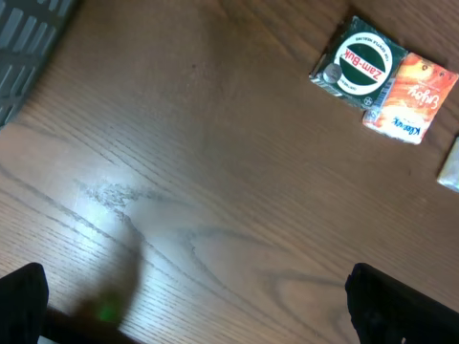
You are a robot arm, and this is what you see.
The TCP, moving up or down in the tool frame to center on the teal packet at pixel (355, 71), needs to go 31 millimeters up.
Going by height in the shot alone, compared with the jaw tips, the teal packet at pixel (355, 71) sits higher.
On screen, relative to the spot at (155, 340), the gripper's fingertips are higher.
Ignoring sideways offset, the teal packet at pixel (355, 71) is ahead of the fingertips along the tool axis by 231 millimeters.
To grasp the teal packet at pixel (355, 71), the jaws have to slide right.
